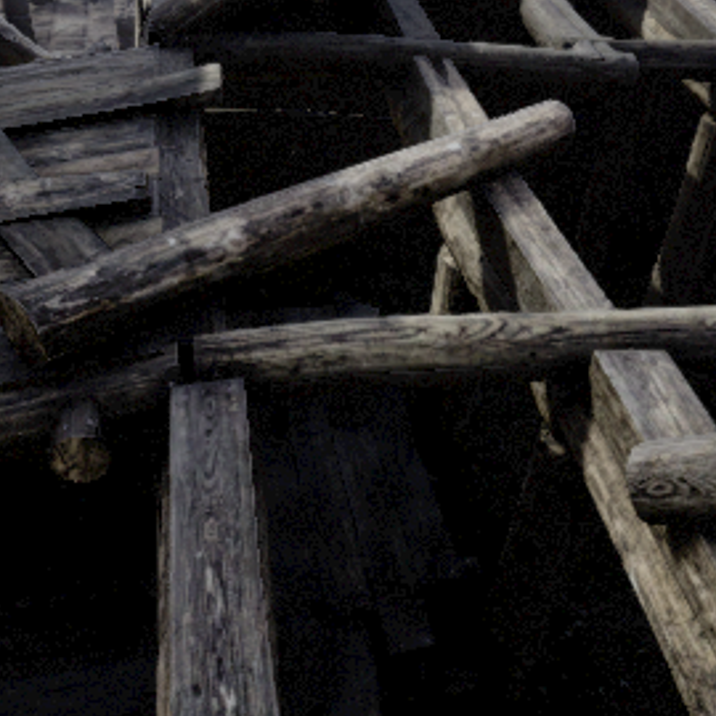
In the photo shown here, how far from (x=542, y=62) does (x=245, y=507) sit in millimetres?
6660

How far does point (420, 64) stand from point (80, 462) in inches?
215

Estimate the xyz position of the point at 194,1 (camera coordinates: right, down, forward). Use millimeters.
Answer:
(-1429, -3232, 8211)

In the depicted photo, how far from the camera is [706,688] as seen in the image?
3.83m

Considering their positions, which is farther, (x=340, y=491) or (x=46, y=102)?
(x=340, y=491)

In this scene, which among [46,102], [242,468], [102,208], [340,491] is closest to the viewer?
[242,468]

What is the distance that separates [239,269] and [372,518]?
3475 millimetres

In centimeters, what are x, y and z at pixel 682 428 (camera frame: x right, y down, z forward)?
(183, 40, 454)

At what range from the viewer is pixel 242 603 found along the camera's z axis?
3.66 metres

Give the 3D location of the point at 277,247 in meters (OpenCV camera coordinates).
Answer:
(-0.46, -0.65, 5.29)

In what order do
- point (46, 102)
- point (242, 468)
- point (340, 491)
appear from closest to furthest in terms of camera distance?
point (242, 468) → point (46, 102) → point (340, 491)

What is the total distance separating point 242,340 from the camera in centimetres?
480

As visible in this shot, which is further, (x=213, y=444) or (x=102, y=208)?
(x=102, y=208)

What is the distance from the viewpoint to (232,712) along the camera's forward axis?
329 cm

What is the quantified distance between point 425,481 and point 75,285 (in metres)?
4.51

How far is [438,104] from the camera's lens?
7770 millimetres

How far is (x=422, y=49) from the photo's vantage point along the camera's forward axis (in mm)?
8714

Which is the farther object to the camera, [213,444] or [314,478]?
[314,478]

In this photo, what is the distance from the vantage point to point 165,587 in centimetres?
426

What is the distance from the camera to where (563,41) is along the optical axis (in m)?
9.30

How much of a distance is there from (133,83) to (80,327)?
351 centimetres

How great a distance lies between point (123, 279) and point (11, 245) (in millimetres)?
1391

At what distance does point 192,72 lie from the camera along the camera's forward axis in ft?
23.9
